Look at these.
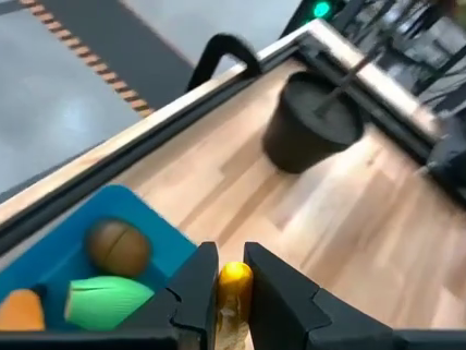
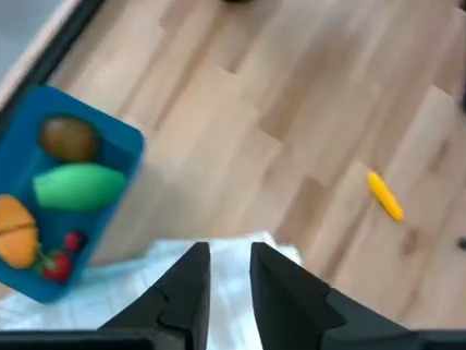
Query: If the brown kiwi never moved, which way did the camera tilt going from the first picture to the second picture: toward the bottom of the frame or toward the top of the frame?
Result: toward the bottom of the frame
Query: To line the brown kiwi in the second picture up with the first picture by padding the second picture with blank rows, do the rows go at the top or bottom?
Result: top
